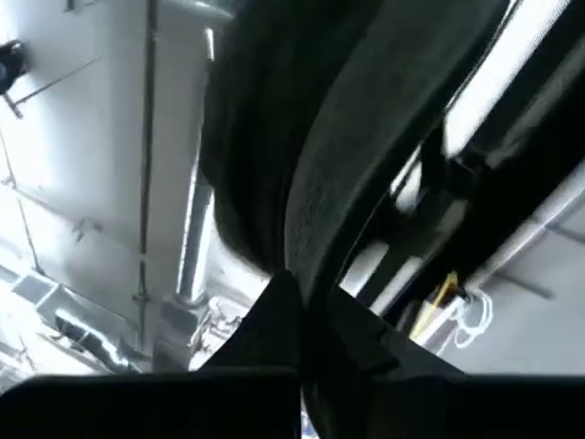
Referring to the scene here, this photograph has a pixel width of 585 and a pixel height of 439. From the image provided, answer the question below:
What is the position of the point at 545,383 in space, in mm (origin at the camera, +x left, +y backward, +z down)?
(-23, -37, 15)

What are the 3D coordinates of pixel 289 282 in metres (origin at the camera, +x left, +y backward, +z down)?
(0.001, -0.098, 0.016)

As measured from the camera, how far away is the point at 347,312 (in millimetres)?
81

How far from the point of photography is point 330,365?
78 millimetres

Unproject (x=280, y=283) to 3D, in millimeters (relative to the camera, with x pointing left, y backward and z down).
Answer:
(3, -97, 16)

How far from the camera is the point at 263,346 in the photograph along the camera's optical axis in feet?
0.216

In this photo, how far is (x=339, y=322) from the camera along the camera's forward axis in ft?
0.253

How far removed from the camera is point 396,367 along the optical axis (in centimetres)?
6.1

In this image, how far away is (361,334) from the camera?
2.83 inches

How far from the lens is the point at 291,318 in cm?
7.7

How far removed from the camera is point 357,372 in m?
0.063

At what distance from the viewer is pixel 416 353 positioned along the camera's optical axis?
0.066m

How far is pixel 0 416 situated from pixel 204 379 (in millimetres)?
19
